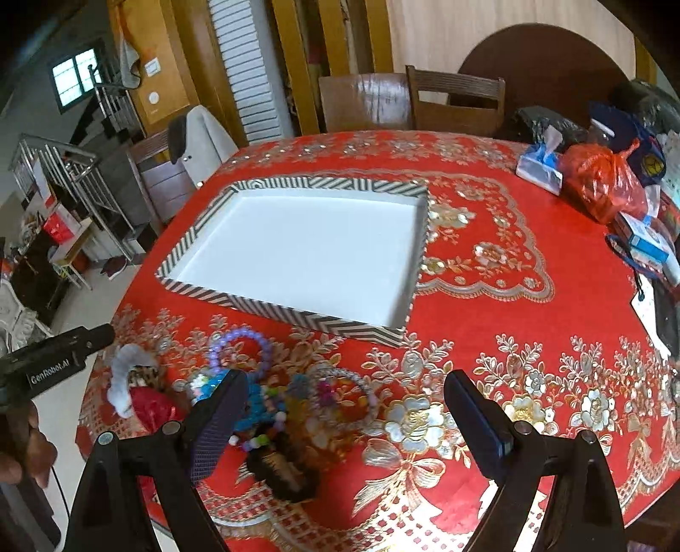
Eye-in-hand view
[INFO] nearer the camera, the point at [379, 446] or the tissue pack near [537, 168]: point at [379, 446]
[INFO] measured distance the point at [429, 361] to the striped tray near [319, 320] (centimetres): 10.6
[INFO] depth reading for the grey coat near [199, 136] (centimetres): 70.5
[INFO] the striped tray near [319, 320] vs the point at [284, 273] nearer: striped tray near [319, 320]
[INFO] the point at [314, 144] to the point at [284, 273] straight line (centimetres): 43.3
